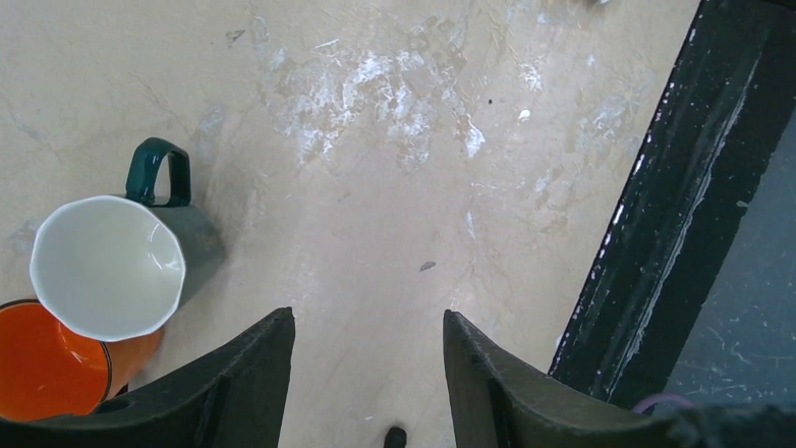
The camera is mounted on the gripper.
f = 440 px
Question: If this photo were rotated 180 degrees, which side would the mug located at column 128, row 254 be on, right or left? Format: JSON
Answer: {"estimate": "right"}

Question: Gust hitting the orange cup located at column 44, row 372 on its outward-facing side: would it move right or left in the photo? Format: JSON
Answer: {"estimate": "right"}

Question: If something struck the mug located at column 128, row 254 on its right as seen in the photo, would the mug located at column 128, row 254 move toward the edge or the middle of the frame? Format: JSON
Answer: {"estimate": "the edge"}

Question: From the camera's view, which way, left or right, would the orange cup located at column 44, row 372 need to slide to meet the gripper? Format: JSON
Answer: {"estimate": "right"}

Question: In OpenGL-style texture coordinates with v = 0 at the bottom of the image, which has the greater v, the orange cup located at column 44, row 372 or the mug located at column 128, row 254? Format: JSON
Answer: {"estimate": "the mug"}

